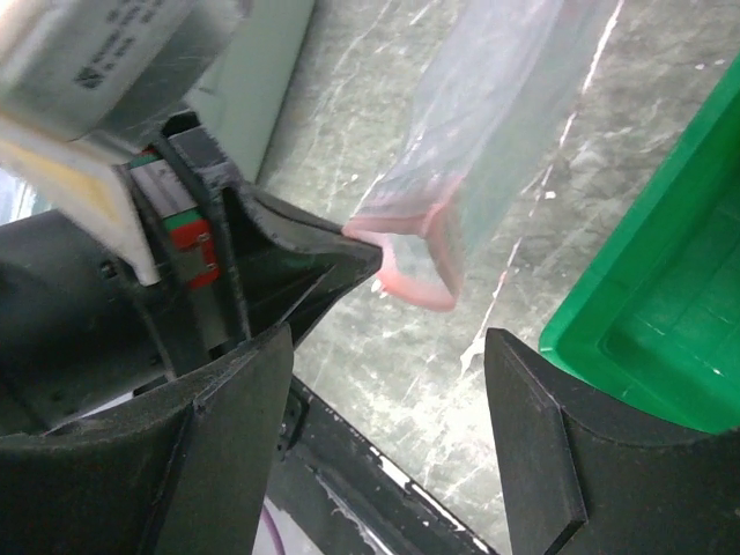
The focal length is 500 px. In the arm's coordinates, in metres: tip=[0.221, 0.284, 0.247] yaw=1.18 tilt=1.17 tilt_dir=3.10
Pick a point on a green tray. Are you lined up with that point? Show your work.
Green tray: at (649, 328)
Going straight down, the gripper lands at: (624, 351)
Error right in the image: about 0.016 m
Error up in the image: about 0.014 m
Image right, in the arm's axes = (cos(yaw), sin(yaw)) = (cos(1.18), sin(1.18)) = (0.381, 0.925)
Image up, in the arm's axes = (-sin(yaw), cos(yaw)) = (-0.925, 0.381)
Move = error right * image right + error up * image up = 0.016 * (0.381, 0.925) + 0.014 * (-0.925, 0.381) = (-0.007, 0.020) m
Goal = tip + move = (0.221, 0.284) + (-0.007, 0.020) = (0.214, 0.304) m
Distance to move = sqrt((-0.007)^2 + 0.020^2) = 0.021 m
Lined up (within 0.02 m)? 0.021 >= 0.02, so no
